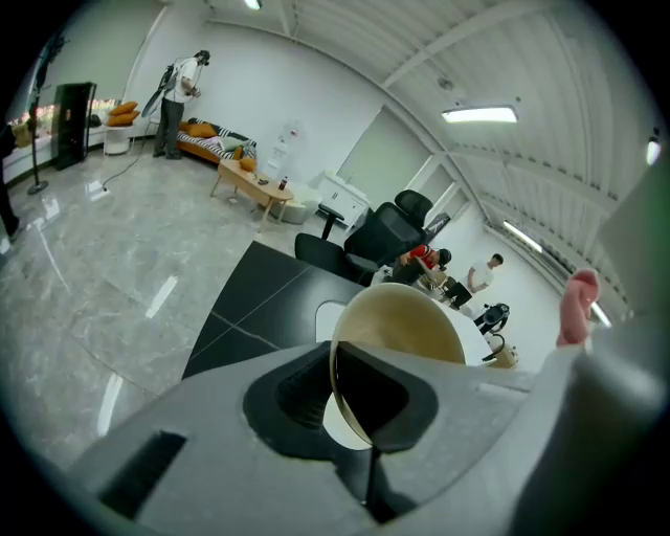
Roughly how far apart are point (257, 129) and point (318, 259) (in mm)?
2932

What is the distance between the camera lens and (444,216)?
3.97 meters

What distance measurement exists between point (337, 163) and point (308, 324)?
3237 mm

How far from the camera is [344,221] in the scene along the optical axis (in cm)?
306.4

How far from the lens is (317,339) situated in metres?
0.28

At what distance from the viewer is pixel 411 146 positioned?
8.919ft

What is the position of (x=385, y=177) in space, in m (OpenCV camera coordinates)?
(1.101, -1.859, 3.098)

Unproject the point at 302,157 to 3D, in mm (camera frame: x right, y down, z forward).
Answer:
(-619, -1991, 2626)

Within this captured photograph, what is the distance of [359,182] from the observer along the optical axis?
10.185 feet

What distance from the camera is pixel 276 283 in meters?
0.32

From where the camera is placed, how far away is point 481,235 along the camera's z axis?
13.359ft

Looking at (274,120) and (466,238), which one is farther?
(466,238)

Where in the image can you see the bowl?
(408, 327)

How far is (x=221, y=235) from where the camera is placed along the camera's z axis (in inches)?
50.91

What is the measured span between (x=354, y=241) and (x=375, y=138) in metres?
2.68

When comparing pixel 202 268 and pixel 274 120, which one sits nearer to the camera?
pixel 202 268

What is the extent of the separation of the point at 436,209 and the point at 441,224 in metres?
0.78

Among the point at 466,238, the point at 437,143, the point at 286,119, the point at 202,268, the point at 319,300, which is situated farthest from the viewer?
the point at 466,238
